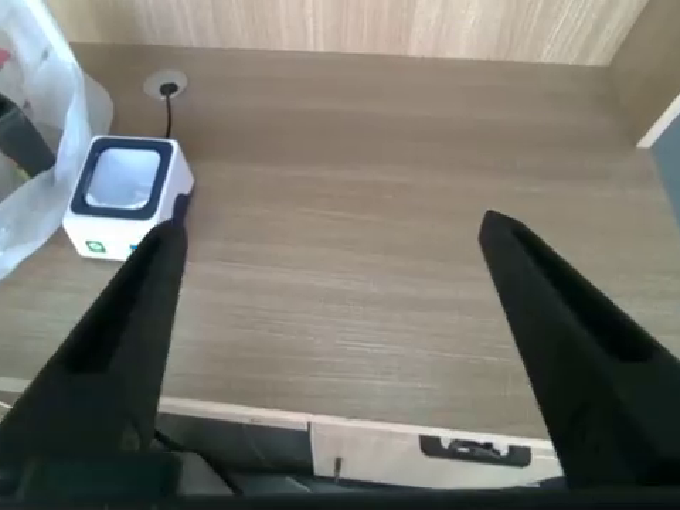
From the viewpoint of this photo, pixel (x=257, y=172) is 51.4 cm away.
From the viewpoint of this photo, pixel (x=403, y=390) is 40.4 cm away.
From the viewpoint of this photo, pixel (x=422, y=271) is 46.6 cm away.
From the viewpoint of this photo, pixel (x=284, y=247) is 46.5 cm away.
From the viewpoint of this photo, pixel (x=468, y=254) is 48.1 cm away.
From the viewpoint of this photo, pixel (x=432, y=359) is 42.2 cm away.
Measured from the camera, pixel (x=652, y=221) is 52.5 cm away.
